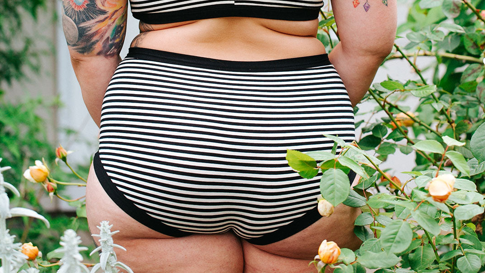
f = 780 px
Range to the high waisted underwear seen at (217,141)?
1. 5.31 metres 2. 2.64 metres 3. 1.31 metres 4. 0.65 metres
3.

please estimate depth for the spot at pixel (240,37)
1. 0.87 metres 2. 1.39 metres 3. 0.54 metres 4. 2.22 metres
2.

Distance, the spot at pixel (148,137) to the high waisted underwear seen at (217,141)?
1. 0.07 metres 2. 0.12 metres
2.

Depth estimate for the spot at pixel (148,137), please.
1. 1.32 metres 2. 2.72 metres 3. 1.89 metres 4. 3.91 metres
1.

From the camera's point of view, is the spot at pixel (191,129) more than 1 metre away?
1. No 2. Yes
2.

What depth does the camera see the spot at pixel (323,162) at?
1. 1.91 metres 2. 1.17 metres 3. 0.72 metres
2.

